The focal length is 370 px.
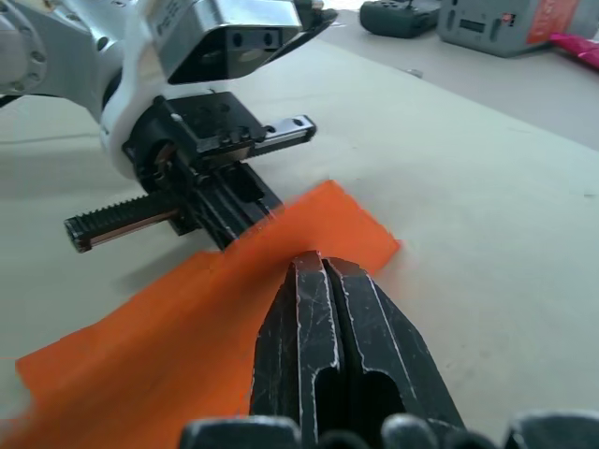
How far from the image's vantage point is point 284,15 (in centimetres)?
12.4

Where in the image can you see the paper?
(216,317)

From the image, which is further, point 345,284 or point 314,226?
point 314,226

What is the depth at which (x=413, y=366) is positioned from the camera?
0.198 feet

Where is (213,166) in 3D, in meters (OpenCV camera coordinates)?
(-0.035, -0.023, 0.151)

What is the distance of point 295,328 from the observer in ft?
0.209

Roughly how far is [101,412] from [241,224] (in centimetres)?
7.5

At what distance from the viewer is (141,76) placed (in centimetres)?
14.5

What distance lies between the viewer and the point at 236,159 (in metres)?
0.159

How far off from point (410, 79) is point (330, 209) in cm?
36.1

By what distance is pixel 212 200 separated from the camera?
0.486 ft

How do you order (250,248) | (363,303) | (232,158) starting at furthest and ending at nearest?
(232,158) → (250,248) → (363,303)

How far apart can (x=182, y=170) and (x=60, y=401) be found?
0.091 metres

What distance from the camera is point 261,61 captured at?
14.0 cm

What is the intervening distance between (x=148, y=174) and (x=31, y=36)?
9.9cm

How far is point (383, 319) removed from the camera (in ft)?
0.220

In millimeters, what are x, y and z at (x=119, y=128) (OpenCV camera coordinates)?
(-79, -41, 159)

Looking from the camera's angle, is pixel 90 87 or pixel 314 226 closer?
pixel 314 226
